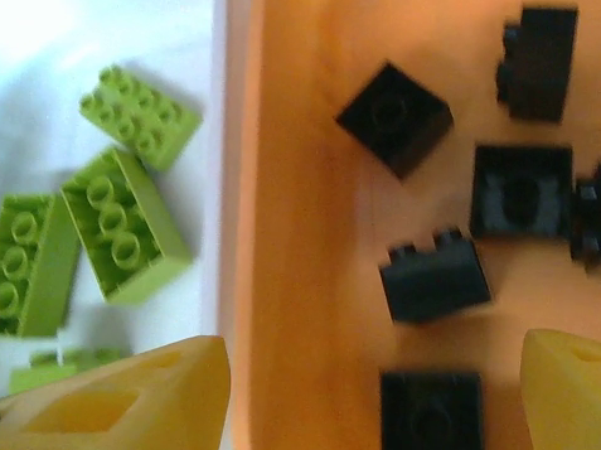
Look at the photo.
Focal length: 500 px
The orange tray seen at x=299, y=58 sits 13cm from the gripper's fingertips.
